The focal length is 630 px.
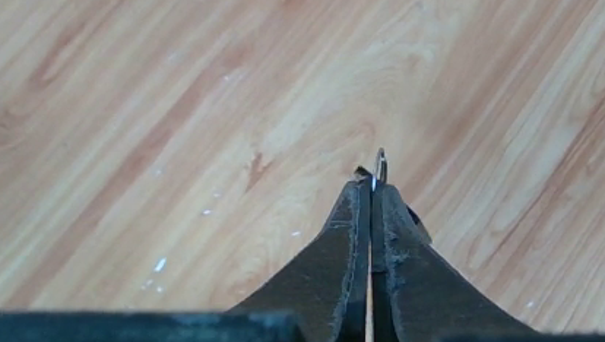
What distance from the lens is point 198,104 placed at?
38.9 cm

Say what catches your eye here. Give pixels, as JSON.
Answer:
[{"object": "tiny silvery key", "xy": [380, 162]}]

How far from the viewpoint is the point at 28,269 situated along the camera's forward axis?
1.268ft

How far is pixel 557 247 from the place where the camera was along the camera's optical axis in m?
0.318

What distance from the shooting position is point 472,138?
343mm

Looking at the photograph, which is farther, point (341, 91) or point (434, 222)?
point (341, 91)

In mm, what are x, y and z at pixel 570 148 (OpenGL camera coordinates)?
(146, 12, -329)

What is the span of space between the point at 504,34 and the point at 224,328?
0.353 metres

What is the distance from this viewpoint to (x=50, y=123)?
410 mm

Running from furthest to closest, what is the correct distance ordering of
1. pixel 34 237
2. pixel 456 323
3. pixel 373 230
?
pixel 34 237
pixel 373 230
pixel 456 323

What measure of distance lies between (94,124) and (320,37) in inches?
5.85

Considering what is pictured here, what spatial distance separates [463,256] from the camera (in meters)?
0.328

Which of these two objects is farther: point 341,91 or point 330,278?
point 341,91

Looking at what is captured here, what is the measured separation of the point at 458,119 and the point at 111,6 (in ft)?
0.781

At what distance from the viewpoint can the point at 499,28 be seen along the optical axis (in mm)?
356

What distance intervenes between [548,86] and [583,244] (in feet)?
0.293

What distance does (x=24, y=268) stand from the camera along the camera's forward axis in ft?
1.270

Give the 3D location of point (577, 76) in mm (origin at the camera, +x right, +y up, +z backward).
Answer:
(155, 53, -337)
